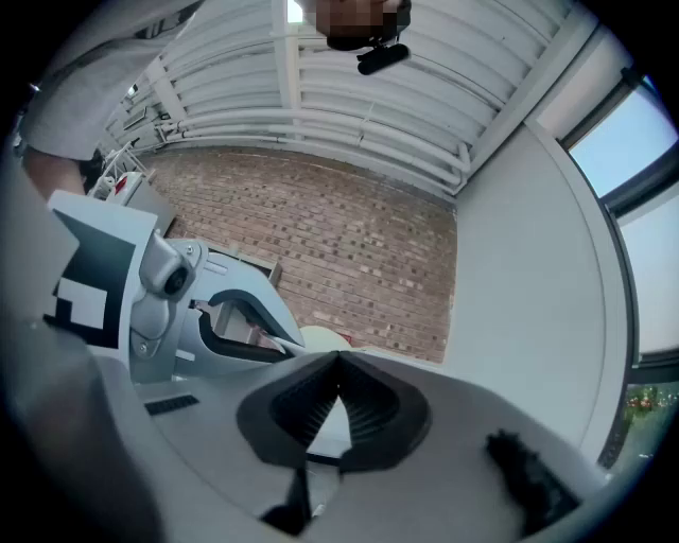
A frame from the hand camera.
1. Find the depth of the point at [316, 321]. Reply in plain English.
The point at [316, 321] appears at a camera distance of 1.029 meters.
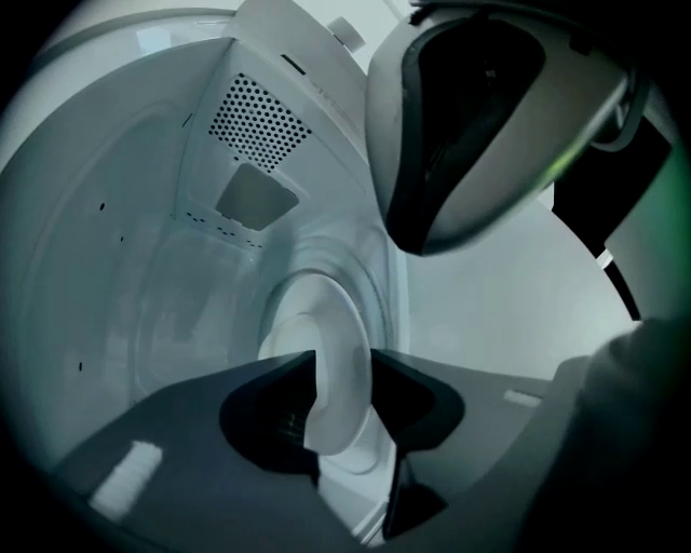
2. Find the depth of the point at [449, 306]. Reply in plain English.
The point at [449, 306] appears at a camera distance of 0.146 meters.
